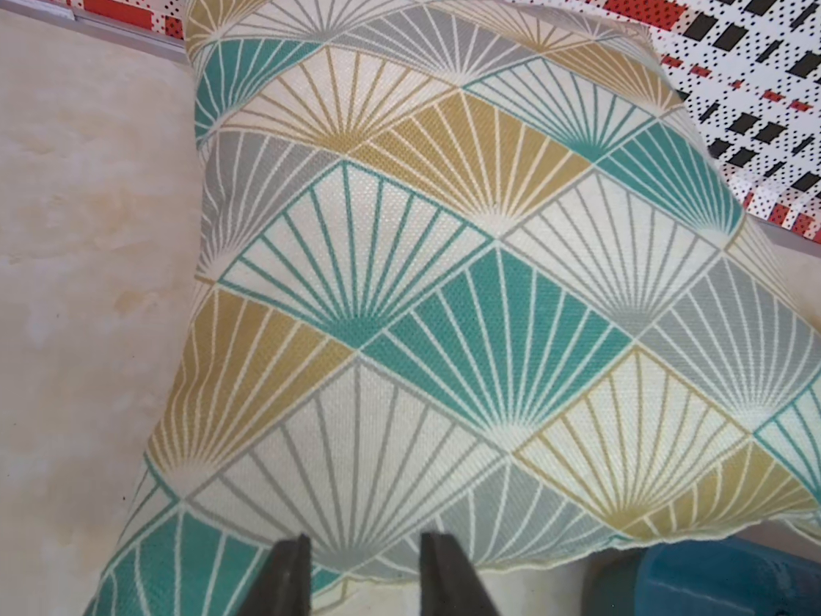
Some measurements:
**Question:** Camera view: the patterned pillow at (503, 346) left or right of the gripper?
a: left b: right
**Answer:** b

**Question:** How much approach distance remains between the fingertips and the patterned pillow?
a: 7.1 in b: 1.4 in c: 2.4 in d: 4.1 in
**Answer:** d

